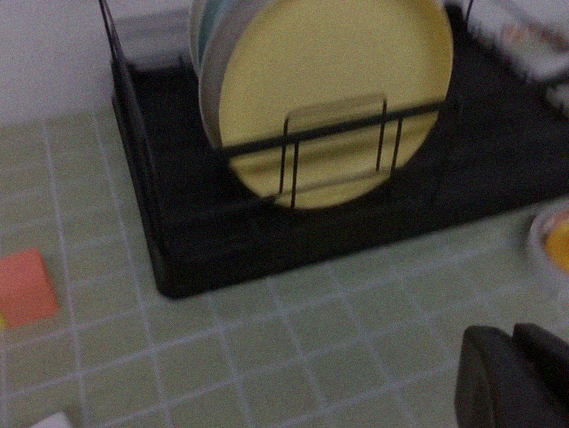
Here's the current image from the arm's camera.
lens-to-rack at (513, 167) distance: 558 mm
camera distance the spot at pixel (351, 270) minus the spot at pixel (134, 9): -151 mm
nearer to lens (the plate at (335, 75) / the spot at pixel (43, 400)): The spot at pixel (43, 400)
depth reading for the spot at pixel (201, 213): 506 mm
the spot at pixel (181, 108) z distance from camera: 648 mm
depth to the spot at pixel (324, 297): 473 mm
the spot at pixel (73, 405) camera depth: 401 mm
